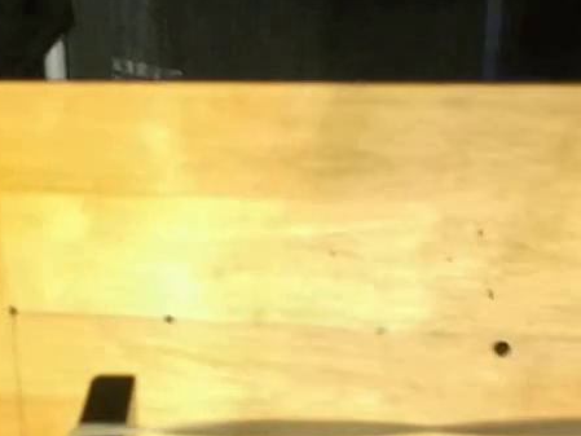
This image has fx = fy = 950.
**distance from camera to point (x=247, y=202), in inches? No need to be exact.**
22

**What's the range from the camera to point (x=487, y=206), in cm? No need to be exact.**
55

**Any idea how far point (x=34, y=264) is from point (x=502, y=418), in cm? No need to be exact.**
30

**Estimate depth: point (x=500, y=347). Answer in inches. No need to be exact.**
22

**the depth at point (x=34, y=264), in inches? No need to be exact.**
23

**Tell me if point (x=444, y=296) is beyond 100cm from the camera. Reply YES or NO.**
NO

